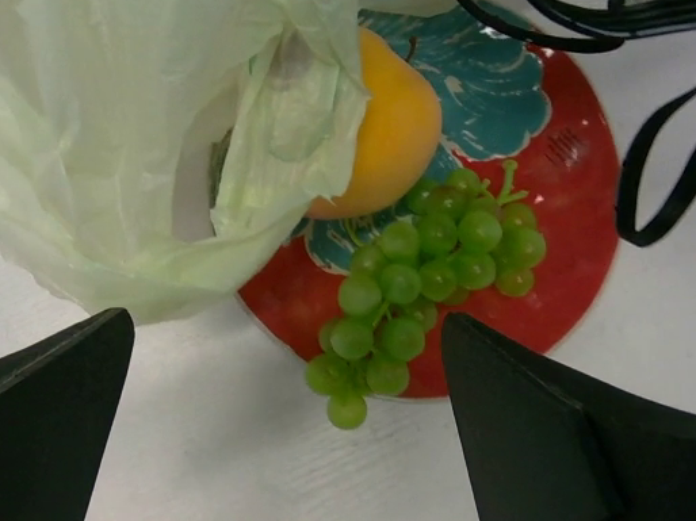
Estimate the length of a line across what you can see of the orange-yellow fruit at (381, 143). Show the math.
Actual span: about 6.4 cm
Edges: (362, 214), (405, 62)
Span in the image = sqrt((405 - 362)^2 + (214 - 62)^2) = 158 px
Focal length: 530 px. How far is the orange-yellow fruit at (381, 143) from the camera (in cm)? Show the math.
Depth = focal length * actual span / span in the image = 530 * 6.4 / 158 = 21.5 cm
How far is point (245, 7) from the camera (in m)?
0.153
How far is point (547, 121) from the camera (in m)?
0.279
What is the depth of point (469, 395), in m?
0.125
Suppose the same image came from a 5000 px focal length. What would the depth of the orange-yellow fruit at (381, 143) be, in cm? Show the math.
Depth = focal length * actual span / span in the image = 5000 * 6.4 / 158 = 202.5 cm
